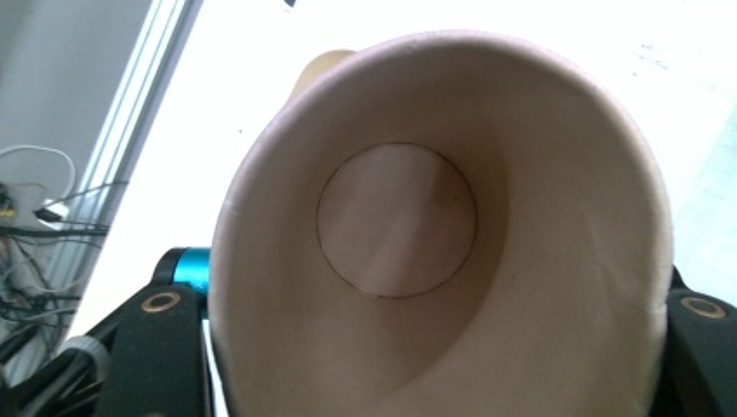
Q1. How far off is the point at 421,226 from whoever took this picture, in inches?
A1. ~6.5 inches

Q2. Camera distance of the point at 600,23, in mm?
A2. ~321 millimetres

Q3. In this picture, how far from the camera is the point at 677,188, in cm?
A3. ~32.0 centimetres

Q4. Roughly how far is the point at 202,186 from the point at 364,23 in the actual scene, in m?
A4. ~0.211 metres

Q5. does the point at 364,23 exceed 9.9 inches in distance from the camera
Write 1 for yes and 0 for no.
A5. 1

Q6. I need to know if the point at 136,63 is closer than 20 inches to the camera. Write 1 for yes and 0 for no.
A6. 0

